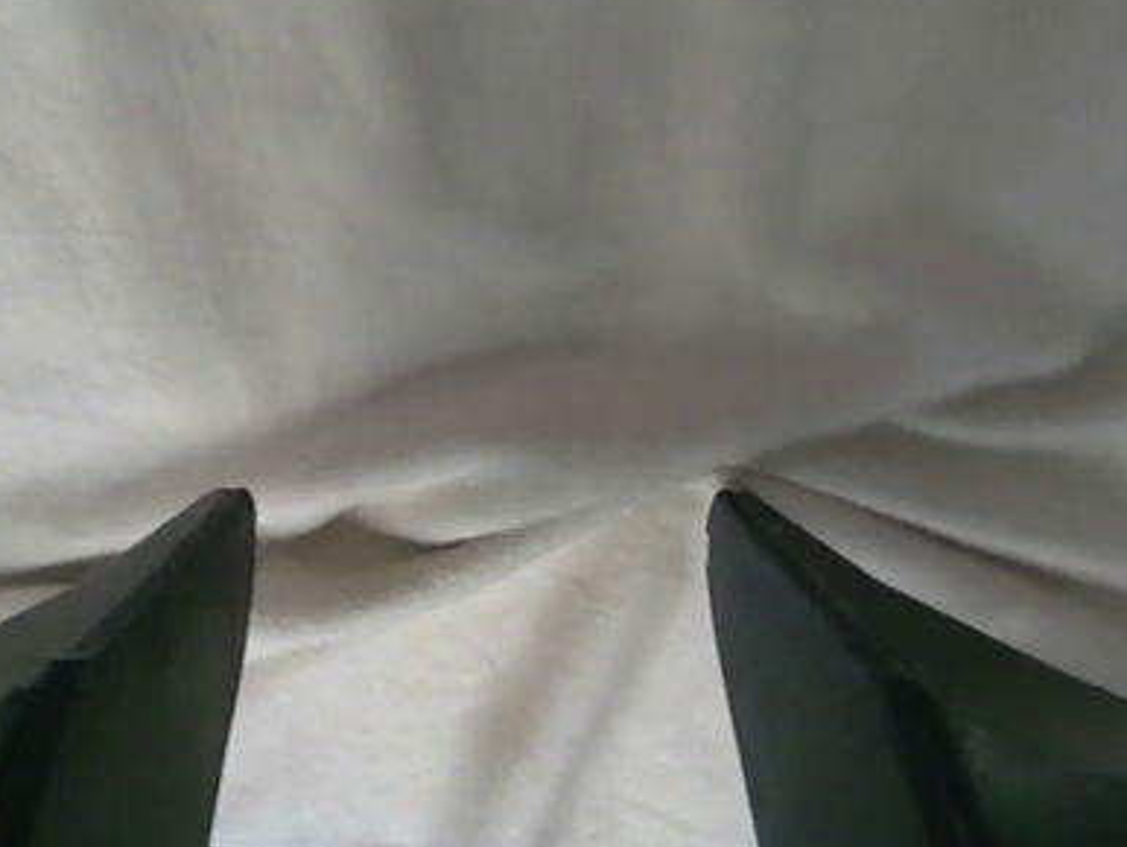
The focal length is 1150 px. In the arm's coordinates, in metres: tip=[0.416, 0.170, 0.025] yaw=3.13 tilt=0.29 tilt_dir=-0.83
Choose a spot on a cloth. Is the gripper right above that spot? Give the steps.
Cloth: pixel (474, 109)
Spot straight below the gripper: (497, 447)
Offset right in the image ≈ -0.002 m
Offset up in the image ≈ 0.051 m
Image right, in the arm's axes = (cos(yaw), sin(yaw)) = (cos(3.13), sin(3.13)) = (-1.000, 0.012)
Image up, in the arm's axes = (-sin(yaw), cos(yaw)) = (-0.012, -1.000)
Move = offset right * image right + offset up * image up = -0.002 * (-1.000, 0.012) + 0.051 * (-0.012, -1.000) = (0.001, -0.051) m
Goal = tip + move = (0.416, 0.170) + (0.001, -0.051) = (0.417, 0.119) m
Distance to move = sqrt(0.001^2 + (-0.051)^2) = 0.051 m
Lined up (within 0.02 m)? 0.051 >= 0.02, so no
